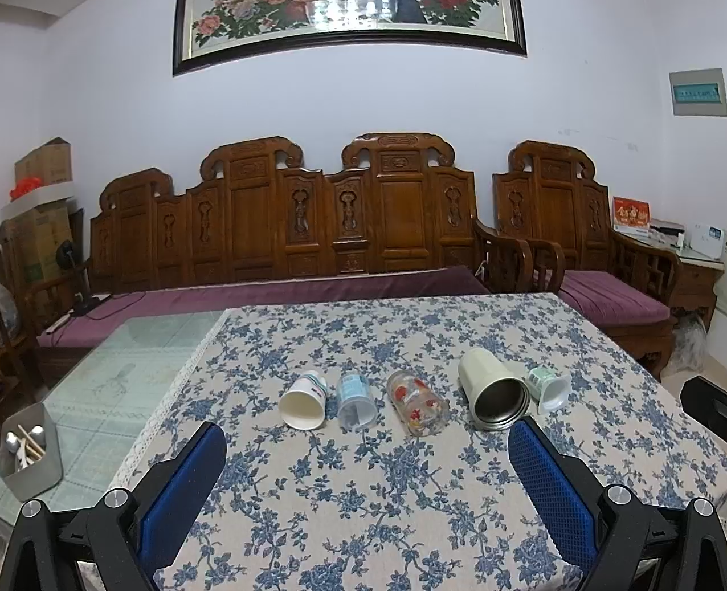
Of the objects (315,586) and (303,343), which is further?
(303,343)

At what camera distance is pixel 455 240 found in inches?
62.18

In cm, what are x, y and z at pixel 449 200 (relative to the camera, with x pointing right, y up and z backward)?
(39.7, 44.6, -156.5)

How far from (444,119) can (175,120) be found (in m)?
1.36

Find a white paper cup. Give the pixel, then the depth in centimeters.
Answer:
(304,401), 48.7 centimeters

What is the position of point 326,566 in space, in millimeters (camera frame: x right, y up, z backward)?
(-40, -281, -284)

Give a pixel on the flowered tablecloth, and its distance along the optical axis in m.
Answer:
[370, 506], 0.360 m

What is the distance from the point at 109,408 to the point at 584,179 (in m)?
2.12

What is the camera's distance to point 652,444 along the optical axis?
372 mm

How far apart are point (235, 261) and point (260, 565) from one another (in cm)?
148.6

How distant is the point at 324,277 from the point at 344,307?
0.68 meters

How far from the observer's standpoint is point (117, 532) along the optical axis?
49 mm

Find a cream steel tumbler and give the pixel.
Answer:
(492, 395)

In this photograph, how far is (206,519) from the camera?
0.33 metres

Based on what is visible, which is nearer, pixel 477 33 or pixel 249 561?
pixel 249 561

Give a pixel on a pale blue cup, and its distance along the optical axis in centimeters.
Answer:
[356, 402], 48.3 centimeters

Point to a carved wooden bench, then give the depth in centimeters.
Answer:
[313, 233], 158.8 centimeters

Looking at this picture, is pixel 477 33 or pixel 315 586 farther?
pixel 477 33

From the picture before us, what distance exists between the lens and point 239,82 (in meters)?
1.43

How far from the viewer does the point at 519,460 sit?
0.325 ft

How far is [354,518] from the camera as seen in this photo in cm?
34.6

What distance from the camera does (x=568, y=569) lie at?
23.7cm

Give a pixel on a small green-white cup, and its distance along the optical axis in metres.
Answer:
(549, 387), 0.486 metres
